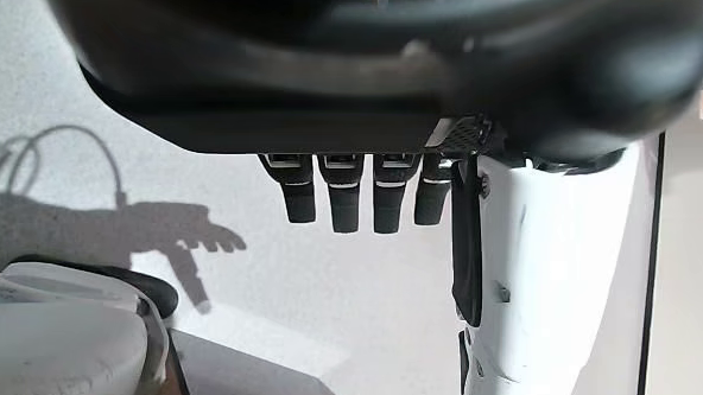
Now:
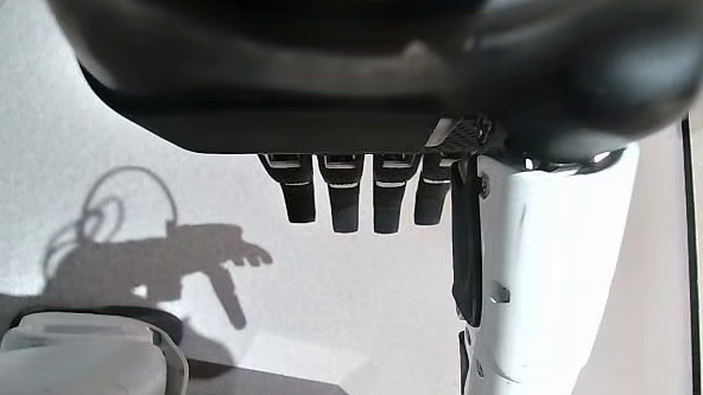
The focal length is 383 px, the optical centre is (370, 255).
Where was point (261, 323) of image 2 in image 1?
[249, 306]
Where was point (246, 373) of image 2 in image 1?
[230, 353]
